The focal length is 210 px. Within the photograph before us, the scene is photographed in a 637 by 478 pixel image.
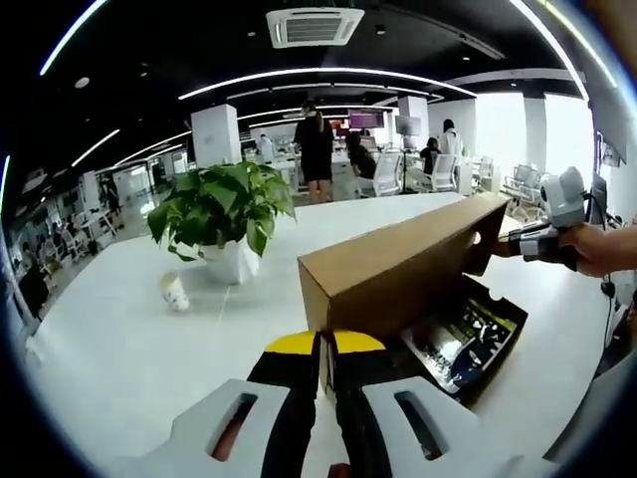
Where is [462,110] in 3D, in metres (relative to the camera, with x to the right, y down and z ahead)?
(3.990, -3.736, 4.351)

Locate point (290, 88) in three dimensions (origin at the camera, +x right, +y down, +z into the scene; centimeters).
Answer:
(-93.2, -386.2, 439.1)

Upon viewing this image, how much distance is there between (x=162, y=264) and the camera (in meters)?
0.60

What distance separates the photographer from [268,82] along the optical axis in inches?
153.05

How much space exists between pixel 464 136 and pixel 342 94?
389.6cm

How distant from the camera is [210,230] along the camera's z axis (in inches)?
15.09

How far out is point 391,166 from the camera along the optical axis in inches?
102.81

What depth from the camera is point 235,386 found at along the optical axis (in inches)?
2.10

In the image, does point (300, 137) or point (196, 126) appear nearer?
point (300, 137)

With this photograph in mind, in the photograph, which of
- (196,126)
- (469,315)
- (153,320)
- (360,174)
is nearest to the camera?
(469,315)

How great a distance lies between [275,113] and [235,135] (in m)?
1.56

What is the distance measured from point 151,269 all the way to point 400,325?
810mm

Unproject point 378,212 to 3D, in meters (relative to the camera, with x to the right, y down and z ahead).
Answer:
(0.224, -0.106, 0.875)

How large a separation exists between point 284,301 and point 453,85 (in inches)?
250.00

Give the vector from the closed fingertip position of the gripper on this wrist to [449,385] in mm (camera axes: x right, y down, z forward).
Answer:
(143, 119, 40)

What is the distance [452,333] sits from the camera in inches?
9.12

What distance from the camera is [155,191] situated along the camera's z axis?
13.606 feet

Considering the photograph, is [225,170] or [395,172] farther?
[395,172]

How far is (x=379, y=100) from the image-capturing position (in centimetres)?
584.3

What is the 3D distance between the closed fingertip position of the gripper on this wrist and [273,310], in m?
0.32

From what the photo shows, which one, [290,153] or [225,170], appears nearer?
[225,170]

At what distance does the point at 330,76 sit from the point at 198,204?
5427 millimetres

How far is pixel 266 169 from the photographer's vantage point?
1.621ft

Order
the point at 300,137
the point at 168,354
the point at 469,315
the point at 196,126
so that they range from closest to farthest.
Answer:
the point at 469,315 < the point at 168,354 < the point at 300,137 < the point at 196,126

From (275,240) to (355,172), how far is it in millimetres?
2305

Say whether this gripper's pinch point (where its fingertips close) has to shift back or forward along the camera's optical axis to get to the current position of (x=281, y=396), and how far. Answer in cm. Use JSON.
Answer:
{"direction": "back", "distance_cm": 7.2}

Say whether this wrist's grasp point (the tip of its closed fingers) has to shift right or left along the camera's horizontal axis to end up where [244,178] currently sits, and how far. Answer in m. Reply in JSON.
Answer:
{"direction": "left", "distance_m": 0.146}
